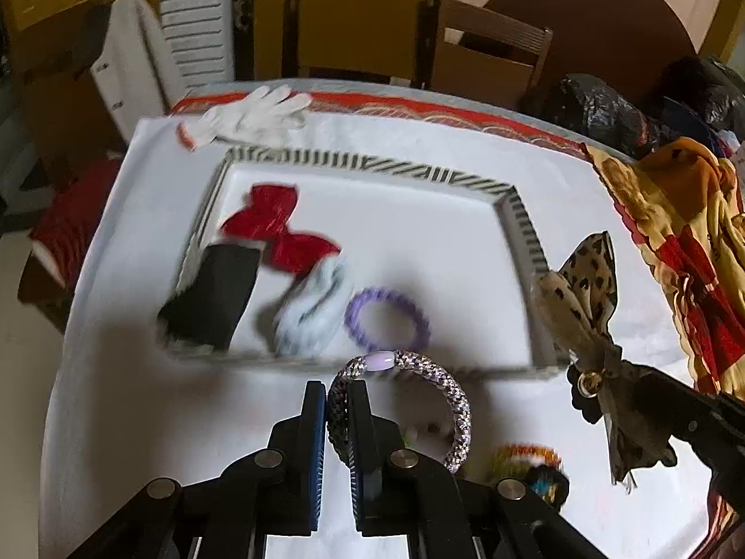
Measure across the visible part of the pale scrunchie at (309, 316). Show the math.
Actual size ~ 8.4 cm
Edge pixels: (282, 356), (346, 264)
Size in the image = sqrt((346 - 282)**2 + (356 - 264)**2) = 112 px
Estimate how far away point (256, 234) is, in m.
0.298
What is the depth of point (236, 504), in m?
0.065
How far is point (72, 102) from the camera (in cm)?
61.2
